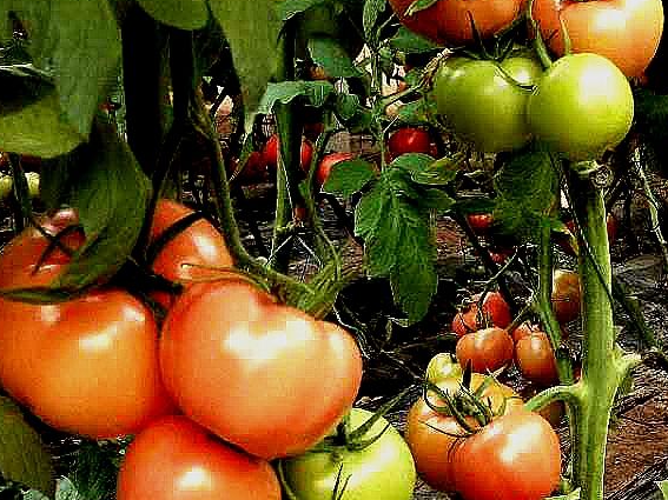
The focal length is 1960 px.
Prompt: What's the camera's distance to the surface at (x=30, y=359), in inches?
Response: 32.6 in

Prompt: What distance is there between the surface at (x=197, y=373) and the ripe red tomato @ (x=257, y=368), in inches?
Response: 1.0 in

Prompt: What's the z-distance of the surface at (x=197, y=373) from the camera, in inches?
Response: 32.2 in

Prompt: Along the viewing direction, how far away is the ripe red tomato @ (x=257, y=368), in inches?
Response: 32.1 in

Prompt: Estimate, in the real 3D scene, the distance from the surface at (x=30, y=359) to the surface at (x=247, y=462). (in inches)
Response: 4.0 in

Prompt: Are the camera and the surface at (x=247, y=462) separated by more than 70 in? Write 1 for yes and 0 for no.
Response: 0

